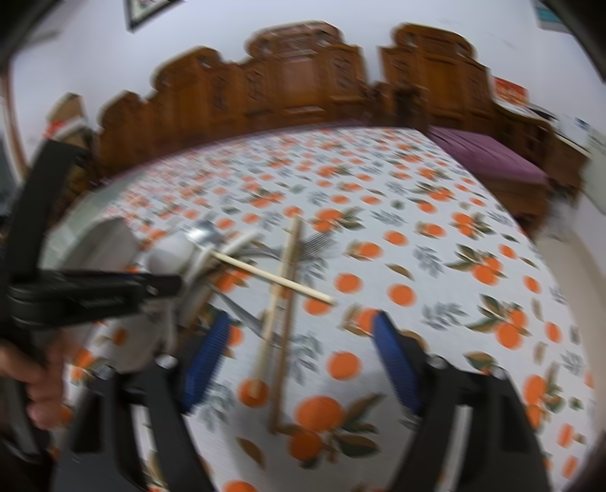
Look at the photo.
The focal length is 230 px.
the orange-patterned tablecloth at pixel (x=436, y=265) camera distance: 187mm
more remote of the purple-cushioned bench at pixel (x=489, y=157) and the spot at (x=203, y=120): the spot at (x=203, y=120)
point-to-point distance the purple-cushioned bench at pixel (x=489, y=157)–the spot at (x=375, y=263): 799mm
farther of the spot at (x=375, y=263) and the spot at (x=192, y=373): the spot at (x=375, y=263)
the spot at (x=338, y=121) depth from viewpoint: 1066mm
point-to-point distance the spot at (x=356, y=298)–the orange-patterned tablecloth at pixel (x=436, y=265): 83mm
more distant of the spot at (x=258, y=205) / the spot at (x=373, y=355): the spot at (x=258, y=205)
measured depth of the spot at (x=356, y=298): 177mm
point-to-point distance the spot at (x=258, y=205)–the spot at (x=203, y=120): 1246mm
